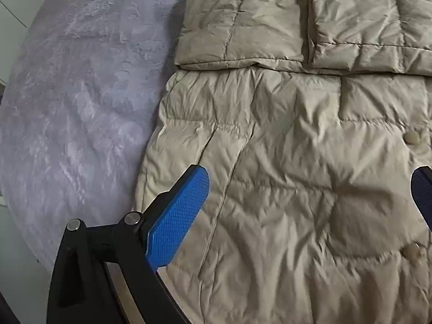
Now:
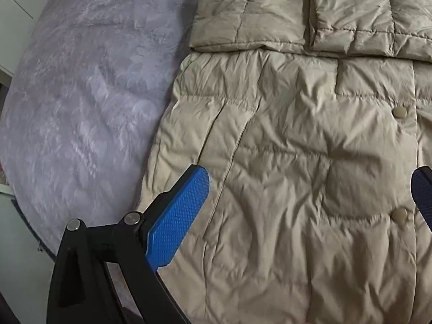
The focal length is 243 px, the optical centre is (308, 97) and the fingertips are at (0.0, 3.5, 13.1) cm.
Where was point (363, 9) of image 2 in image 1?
[369, 19]
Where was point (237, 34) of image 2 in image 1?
[226, 51]
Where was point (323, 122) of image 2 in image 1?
[326, 153]
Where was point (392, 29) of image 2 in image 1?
[401, 42]
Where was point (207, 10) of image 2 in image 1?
[194, 21]
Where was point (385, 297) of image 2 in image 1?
out of view
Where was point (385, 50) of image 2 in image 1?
[394, 67]
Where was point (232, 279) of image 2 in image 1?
[231, 320]
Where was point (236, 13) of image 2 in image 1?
[224, 26]
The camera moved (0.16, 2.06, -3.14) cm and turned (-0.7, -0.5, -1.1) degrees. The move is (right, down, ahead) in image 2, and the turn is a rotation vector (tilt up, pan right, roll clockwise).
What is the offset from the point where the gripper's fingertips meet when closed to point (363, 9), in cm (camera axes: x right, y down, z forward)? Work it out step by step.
In image 1: (369, 19)
Lens distortion: too large to triangulate
Estimated depth ≈ 26.5 cm
Right of the camera ≈ 6.4 cm
Down from the camera ≈ -10.2 cm
From the fingertips = (right, down, depth) − fingertips = (6.4, -10.2, 26.5) − (0.0, 3.5, 13.1) = (6.4, -13.7, 13.4) cm
Would the fingertips close on that exact spot? no
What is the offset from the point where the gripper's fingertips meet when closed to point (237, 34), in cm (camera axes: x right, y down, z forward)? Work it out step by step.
In image 1: (226, 51)
Lens distortion: small
Without the rotation = (226, 51) rotated by (0.7, 0.5, 1.1) degrees = (229, 47)
Disparity in y = 47 − 34 = 13 px
Pixels from centre = 47 − 97 = -50 px
Depth = (focal length × move down − pixels from centre × move ahead) / disparity = (243 × 2.06 − (-50) × (-3.14)) / 13 = (500.58 − 157) / 13 = 343.58 / 13 = 26.4 cm
Right of the camera ≈ -8.2 cm
Down from the camera ≈ -7.2 cm
From the fingertips = (right, down, depth) − fingertips = (-8.2, -7.2, 26.4) − (0.0, 3.5, 13.1) = (-8.2, -10.7, 13.3) cm
Would the fingertips close on that exact spot? no
